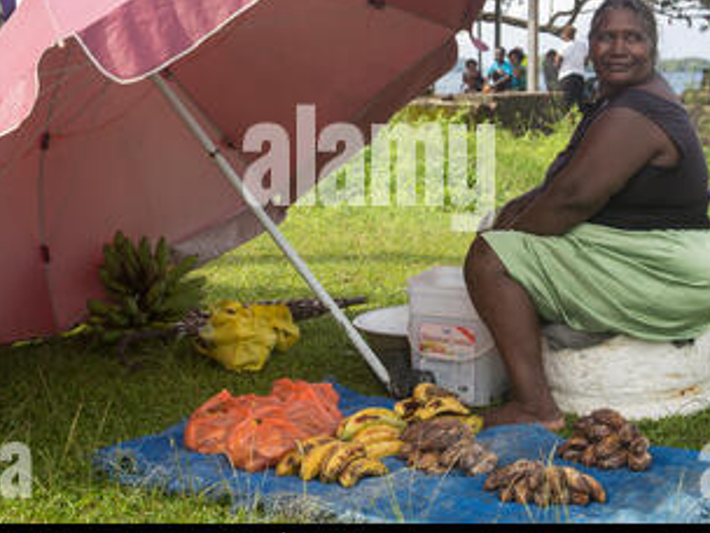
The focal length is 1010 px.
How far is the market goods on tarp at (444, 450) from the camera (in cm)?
321.1
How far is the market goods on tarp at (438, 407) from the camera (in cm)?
359.2
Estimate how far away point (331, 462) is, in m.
3.127
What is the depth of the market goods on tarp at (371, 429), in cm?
339.8
